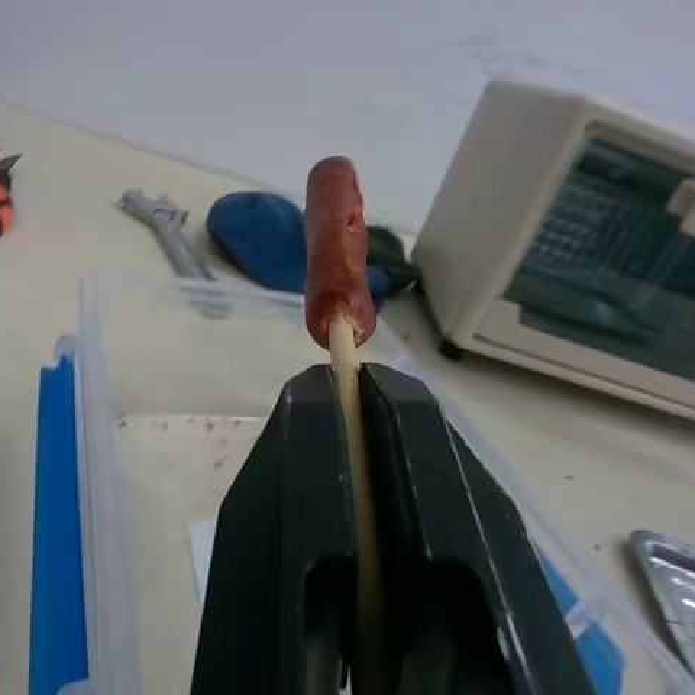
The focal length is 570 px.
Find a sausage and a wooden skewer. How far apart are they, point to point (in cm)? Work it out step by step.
Sausage: at (338, 293), depth ≈ 11.4 cm
Wooden skewer: at (369, 674), depth ≈ 6.2 cm
Gap across the image ≈ 4.7 cm
Depth gap = 11.4 − 6.2 = 5.2 cm
Total distance = √(gap across the image² + depth gap²) = √(4.7² + 5.2²) = 7.0 cm
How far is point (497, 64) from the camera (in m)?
0.602
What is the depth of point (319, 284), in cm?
11.8
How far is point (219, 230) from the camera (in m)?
0.437
